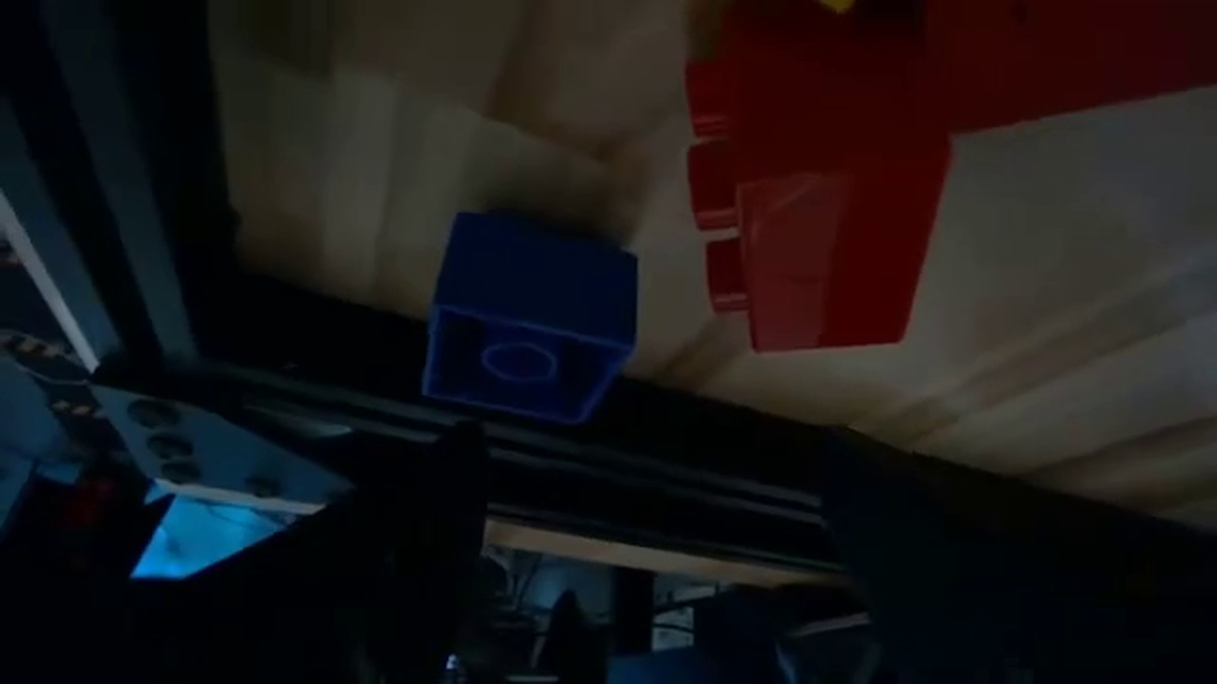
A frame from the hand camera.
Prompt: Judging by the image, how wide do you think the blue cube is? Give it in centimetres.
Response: about 3.1 centimeters

